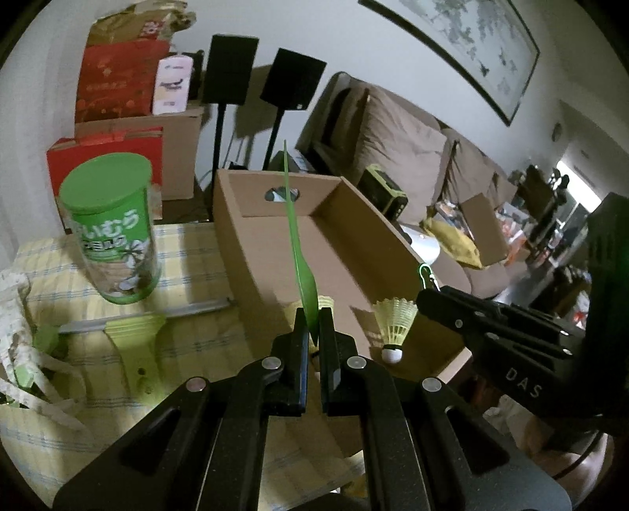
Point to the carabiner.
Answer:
(426, 273)

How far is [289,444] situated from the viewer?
0.593 feet

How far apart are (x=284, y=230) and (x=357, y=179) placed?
1.606 ft

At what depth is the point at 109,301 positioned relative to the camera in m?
0.212

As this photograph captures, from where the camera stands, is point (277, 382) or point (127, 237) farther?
point (127, 237)

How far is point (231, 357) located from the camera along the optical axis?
233 millimetres

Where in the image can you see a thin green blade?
[300, 256]

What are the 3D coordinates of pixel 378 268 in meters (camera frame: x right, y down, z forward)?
(0.106, 0.025, 0.382)

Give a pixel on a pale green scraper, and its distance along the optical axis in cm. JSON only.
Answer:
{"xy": [135, 346], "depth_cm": 17.7}

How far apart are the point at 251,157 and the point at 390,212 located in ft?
2.459

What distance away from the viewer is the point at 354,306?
342mm

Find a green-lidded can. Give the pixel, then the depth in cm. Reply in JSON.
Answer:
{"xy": [112, 232], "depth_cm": 15.9}

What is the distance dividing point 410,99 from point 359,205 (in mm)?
1083

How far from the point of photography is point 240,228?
0.805 feet

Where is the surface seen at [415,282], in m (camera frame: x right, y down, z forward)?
(0.147, 0.042, 0.323)

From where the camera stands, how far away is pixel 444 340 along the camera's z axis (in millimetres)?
283

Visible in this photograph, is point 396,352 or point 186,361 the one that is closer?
point 186,361

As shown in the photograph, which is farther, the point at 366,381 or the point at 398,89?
the point at 398,89

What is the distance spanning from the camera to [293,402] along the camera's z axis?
67 mm

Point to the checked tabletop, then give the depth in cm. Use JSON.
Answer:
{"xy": [188, 252], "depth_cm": 31.3}

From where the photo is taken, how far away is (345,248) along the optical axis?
43.1 centimetres

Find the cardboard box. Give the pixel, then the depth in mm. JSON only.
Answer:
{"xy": [251, 244], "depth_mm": 235}

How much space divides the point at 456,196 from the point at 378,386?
4.795 ft
